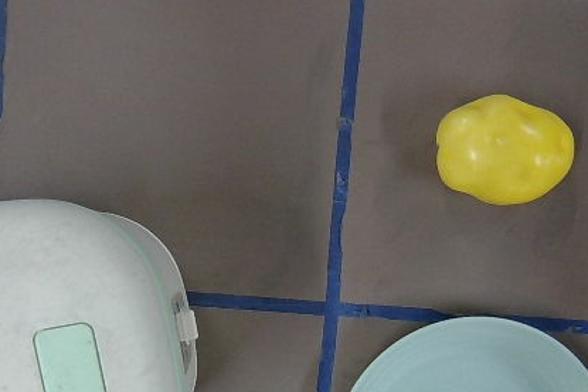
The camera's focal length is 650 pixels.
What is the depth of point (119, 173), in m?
0.46
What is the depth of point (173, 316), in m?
0.34
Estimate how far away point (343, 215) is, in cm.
47.1
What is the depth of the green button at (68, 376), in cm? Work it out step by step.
Physical size ≈ 2.6 cm
Edges: (43, 382), (101, 369)
Size in the image = √((101 − 43)² + (382 − 369)²) = 59 px
Depth = focal length × physical size / size in the image = 650 × 2.6 / 59 = 28.6 cm
